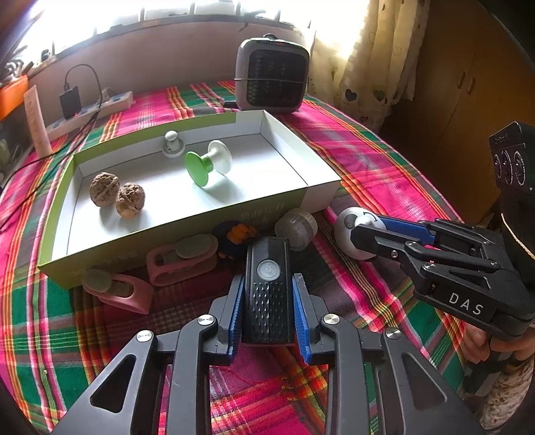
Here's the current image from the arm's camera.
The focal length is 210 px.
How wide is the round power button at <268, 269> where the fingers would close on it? 13 millimeters
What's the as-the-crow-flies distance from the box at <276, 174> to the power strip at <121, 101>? 373 millimeters
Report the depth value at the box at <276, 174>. 203 millimeters
